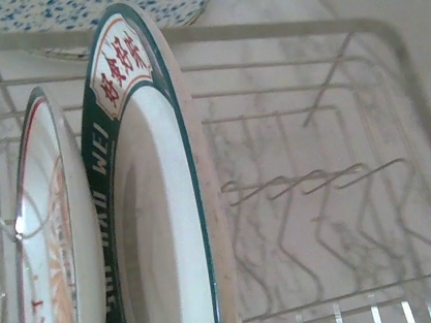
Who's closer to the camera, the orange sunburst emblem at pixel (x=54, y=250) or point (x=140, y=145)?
point (x=140, y=145)

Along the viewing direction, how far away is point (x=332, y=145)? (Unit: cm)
approx. 37.6 cm

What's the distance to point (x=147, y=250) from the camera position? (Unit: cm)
approx. 16.9 cm

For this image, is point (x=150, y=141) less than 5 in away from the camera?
no

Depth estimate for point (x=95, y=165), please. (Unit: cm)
approx. 20.1 cm

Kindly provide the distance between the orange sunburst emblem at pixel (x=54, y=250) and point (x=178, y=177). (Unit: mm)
approx. 125 mm

